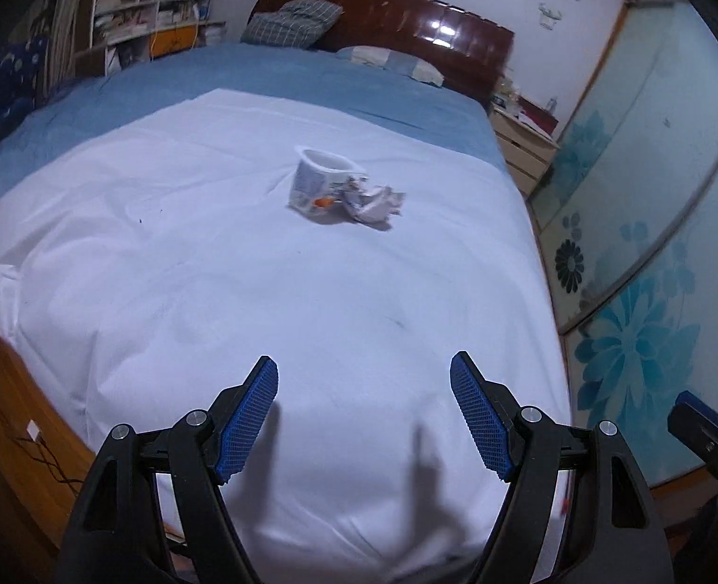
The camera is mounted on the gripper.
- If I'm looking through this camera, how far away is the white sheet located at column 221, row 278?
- 19.9 cm
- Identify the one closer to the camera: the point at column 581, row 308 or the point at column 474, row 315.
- The point at column 474, row 315
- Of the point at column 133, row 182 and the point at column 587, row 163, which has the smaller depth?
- The point at column 133, row 182
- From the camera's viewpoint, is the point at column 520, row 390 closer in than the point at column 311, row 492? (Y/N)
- N
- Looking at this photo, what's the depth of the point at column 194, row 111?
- 44.8 cm
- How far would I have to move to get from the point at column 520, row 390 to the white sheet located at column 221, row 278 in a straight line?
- 24.8 cm
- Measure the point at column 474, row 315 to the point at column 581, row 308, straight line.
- 106.4 cm
